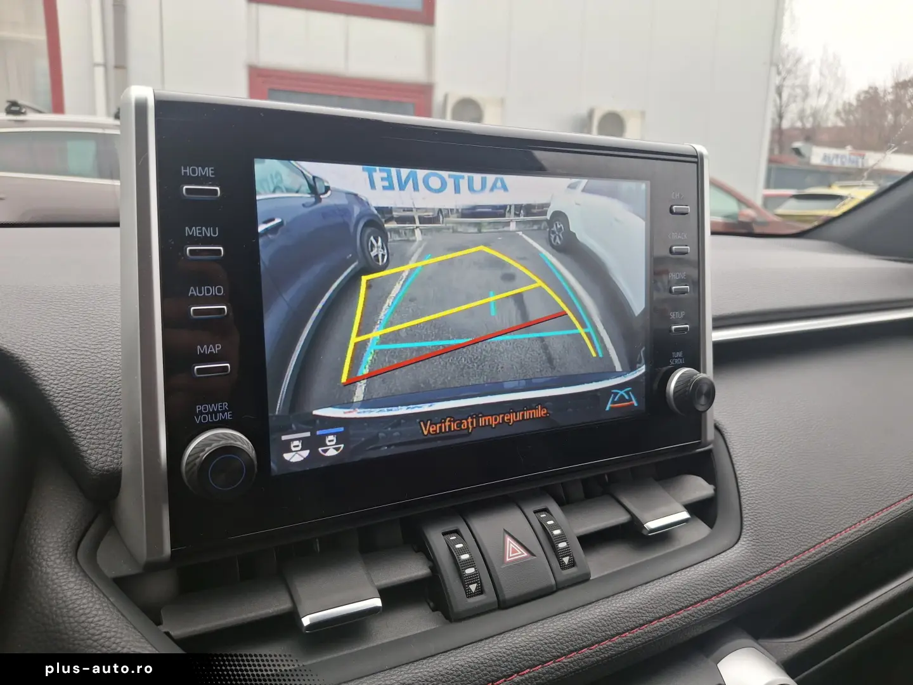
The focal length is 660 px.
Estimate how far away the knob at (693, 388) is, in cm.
30.8
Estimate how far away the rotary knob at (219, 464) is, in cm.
20.3
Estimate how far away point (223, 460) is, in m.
0.197
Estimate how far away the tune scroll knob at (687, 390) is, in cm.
30.8
